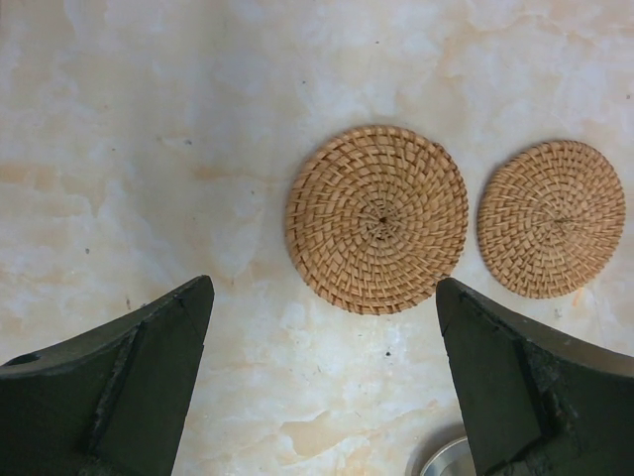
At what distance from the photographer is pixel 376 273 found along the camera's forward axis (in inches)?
8.73

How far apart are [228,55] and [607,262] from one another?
26.1cm

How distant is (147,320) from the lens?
0.327 ft

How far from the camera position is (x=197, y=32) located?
7.49 inches

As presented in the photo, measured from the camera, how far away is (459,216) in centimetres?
22.5

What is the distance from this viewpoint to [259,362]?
0.223 m

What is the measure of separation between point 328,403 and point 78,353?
0.596 ft

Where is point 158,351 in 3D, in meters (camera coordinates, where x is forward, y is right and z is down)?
(0.103, -0.044, 0.030)

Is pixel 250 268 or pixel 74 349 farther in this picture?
pixel 250 268

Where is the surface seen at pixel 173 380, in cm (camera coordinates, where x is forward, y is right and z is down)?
(11.4, -4.4, 4.2)

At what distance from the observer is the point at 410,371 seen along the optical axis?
0.789 feet

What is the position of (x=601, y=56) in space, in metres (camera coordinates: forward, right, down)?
(0.227, 0.166, -0.108)

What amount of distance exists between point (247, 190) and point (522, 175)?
0.160 metres

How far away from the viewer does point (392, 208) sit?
21.7cm

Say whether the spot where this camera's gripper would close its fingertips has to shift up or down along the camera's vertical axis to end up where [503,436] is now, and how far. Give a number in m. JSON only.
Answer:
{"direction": "down", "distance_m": 0.030}

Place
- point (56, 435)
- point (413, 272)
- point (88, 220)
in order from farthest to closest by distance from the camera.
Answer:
point (413, 272), point (88, 220), point (56, 435)

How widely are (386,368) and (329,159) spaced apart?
0.131m

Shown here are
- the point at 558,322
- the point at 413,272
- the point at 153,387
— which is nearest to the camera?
the point at 153,387

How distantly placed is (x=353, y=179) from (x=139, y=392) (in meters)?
0.149

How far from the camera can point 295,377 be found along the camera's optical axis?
0.750 ft

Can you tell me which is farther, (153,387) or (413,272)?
(413,272)

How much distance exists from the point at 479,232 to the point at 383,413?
127mm

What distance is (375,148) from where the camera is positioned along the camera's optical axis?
0.689 ft

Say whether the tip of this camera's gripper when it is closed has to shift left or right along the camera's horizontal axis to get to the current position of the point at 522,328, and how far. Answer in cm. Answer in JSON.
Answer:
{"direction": "right", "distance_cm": 4.7}

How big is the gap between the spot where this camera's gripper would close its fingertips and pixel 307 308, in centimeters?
7.7

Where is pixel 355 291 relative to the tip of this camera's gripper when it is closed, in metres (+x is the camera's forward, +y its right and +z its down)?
(0.073, 0.018, 0.011)
